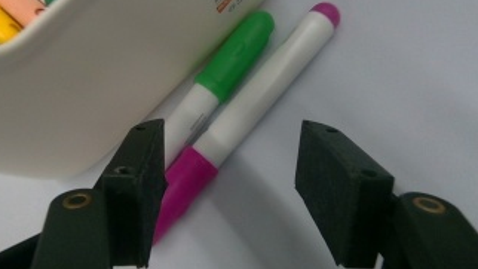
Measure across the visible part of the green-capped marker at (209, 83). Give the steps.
Real span ≈ 1.7 cm
Opposite edges: (198, 74), (228, 98)
Apparent span = √((228 - 198)² + (98 - 74)²) = 38 px
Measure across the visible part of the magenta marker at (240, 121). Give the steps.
Real span ≈ 1.4 cm
Opposite edges: (225, 108), (251, 130)
Apparent span = √((251 - 225)² + (130 - 108)²) = 34 px
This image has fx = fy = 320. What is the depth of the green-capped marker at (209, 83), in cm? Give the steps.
Distance from the camera = focal length × real span / apparent span = 320 × 1.7 / 38 = 14.3 cm
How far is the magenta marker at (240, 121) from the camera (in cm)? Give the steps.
Distance from the camera = focal length × real span / apparent span = 320 × 1.4 / 34 = 13.2 cm
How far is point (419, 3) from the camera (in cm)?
14.8
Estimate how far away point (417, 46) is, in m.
0.141
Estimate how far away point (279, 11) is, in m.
0.162
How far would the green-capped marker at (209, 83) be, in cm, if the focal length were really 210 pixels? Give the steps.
Distance from the camera = focal length × real span / apparent span = 210 × 1.7 / 38 = 9.4 cm
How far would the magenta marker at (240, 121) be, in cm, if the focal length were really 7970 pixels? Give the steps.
Distance from the camera = focal length × real span / apparent span = 7970 × 1.4 / 34 = 328.2 cm
